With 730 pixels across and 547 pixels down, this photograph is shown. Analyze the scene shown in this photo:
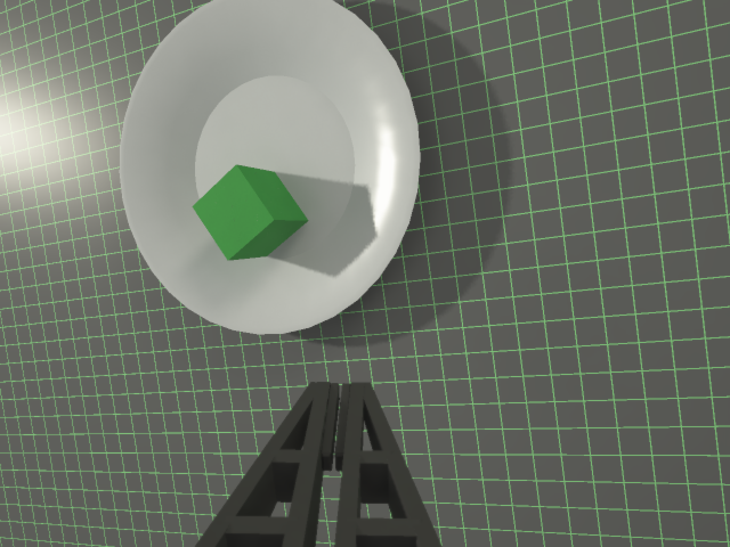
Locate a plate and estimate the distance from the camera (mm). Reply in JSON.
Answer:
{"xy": [288, 122], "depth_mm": 250}

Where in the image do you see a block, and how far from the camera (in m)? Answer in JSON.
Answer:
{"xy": [249, 213], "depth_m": 0.223}

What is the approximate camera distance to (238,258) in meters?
0.235

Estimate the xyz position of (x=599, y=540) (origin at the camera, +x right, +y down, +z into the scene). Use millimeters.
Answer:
(97, 111, 222)

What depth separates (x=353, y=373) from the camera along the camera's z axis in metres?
0.253

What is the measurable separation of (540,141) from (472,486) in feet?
0.495

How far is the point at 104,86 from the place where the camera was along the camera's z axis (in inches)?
11.39

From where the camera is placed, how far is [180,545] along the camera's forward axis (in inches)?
11.72

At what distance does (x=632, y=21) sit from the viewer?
0.202 metres

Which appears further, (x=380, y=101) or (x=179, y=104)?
(x=179, y=104)

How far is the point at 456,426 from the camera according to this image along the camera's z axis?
0.782 feet

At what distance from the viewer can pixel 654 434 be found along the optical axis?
21.1cm

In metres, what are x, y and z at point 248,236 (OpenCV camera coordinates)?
(-0.049, -0.016, 0.225)

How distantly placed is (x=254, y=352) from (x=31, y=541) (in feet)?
0.700

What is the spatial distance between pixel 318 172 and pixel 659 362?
163 mm

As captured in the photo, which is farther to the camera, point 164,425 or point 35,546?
point 35,546

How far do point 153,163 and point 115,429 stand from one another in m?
0.154

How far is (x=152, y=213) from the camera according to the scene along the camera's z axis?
0.877ft

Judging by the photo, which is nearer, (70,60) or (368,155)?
(368,155)
